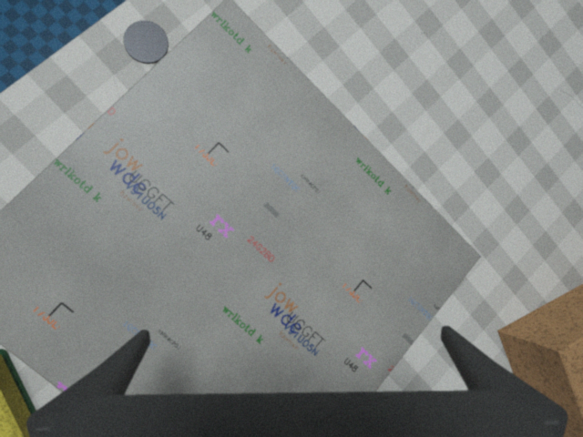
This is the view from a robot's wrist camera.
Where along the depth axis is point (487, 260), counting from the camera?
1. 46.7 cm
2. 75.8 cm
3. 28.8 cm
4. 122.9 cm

3

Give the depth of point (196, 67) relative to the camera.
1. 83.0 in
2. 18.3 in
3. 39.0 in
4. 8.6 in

4

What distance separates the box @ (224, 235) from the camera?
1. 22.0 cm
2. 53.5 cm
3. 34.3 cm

1

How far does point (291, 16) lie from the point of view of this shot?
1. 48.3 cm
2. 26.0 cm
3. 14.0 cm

2

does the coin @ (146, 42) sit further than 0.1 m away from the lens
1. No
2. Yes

2

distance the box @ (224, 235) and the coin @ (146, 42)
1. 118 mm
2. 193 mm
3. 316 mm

1

